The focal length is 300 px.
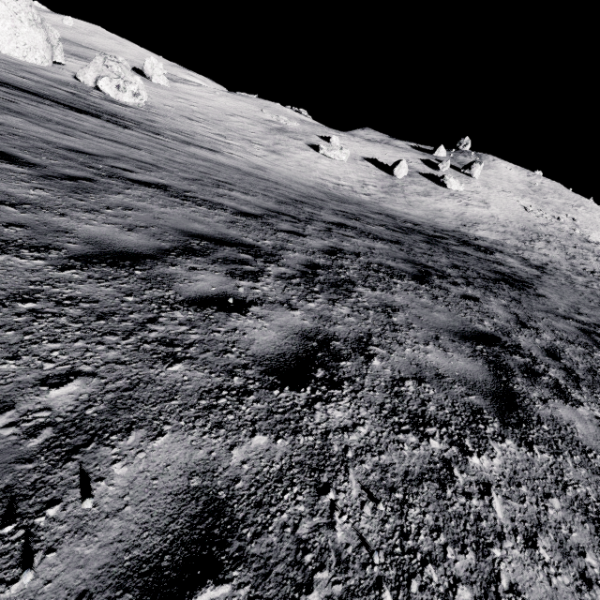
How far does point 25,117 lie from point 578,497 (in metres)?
13.3

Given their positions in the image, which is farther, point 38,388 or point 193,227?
point 193,227

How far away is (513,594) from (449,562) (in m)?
0.30

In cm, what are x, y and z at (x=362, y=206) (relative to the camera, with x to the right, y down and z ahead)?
(426, -637, 2048)

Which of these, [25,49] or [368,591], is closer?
[368,591]

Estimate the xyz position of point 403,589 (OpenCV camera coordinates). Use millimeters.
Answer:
(438, 1222, 1268)

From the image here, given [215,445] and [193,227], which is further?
[193,227]

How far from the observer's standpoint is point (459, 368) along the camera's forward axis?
10.9ft

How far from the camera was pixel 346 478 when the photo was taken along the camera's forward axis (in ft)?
5.39

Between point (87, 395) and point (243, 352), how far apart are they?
1014mm

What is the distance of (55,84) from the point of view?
19594 millimetres

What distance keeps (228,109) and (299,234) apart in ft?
132

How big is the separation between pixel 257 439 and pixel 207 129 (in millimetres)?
32092

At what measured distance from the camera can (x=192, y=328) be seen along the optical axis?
2385mm

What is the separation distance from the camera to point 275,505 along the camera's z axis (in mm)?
1395

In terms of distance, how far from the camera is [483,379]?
3279mm

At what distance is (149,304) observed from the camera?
8.14 feet

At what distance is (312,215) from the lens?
9.98m

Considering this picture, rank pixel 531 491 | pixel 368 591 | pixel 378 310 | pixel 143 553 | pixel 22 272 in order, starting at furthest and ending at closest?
pixel 378 310
pixel 22 272
pixel 531 491
pixel 368 591
pixel 143 553

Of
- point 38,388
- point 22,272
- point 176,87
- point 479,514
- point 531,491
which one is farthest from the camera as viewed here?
point 176,87

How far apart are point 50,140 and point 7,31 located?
27.9 m

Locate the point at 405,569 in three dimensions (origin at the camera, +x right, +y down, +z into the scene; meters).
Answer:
(0.47, 1.20, 1.34)

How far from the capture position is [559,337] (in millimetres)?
6074
